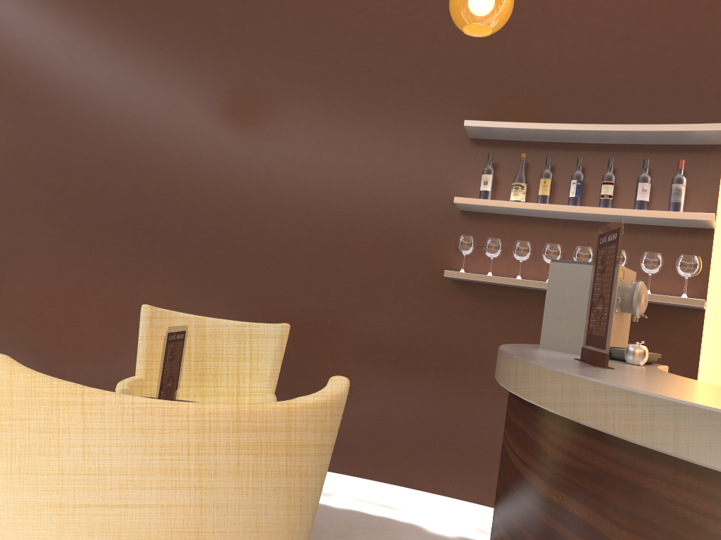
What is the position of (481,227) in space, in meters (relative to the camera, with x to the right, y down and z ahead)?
(0.73, -0.25, 3.73)

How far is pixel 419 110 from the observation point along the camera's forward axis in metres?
3.89

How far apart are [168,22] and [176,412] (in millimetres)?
3675

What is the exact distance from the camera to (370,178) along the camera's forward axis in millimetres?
3916

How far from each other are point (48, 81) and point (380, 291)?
2523 mm

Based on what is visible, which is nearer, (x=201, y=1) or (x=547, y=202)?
(x=547, y=202)

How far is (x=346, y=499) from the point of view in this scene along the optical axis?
3.68 m

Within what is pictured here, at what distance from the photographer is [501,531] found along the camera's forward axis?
1774 millimetres

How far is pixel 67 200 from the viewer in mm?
4001

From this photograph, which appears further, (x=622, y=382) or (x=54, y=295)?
(x=54, y=295)

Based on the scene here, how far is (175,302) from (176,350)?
75.2 inches

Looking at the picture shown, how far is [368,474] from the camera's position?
380 cm

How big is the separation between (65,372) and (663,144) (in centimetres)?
381

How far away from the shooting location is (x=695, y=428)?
3.49ft

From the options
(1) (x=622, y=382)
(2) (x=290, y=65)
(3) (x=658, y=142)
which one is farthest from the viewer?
(2) (x=290, y=65)

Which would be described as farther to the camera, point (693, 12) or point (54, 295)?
point (54, 295)

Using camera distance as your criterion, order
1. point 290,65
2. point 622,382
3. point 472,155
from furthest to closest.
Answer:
point 290,65, point 472,155, point 622,382

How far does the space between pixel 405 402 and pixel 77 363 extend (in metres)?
2.09

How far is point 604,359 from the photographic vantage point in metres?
1.70

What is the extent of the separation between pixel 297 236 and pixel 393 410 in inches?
48.7

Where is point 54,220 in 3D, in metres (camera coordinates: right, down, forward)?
(-1.96, -0.32, 3.99)

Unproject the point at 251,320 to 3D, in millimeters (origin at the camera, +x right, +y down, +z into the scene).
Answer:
(-690, 319, 3963)

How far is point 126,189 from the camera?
4.02 metres
